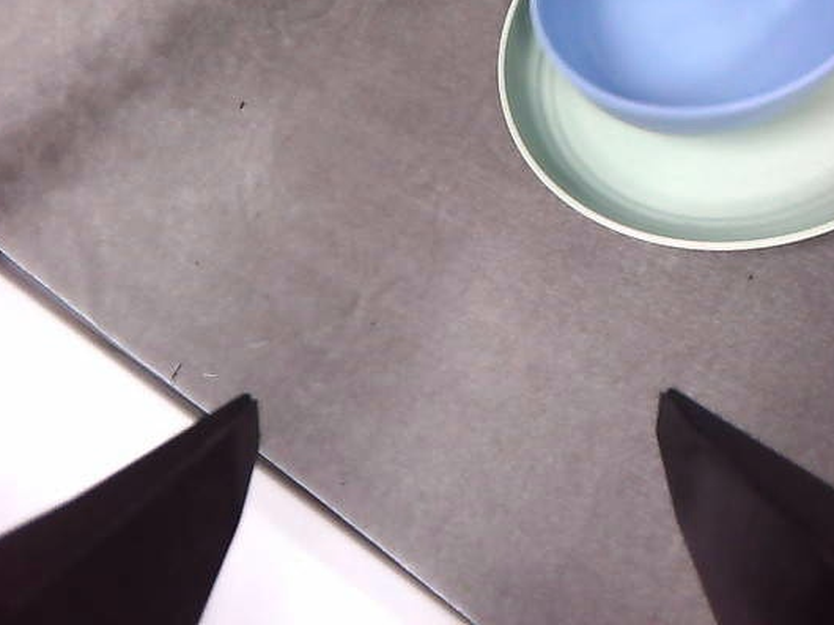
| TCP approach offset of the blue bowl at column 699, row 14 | 25.3 cm. |
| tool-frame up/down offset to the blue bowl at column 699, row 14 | Up 5.1 cm. |
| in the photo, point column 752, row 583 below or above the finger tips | Below. |
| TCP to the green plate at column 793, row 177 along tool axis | 18.5 cm. |
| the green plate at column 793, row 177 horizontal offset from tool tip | Right 14.0 cm. |
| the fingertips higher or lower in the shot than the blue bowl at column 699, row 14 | Lower. |
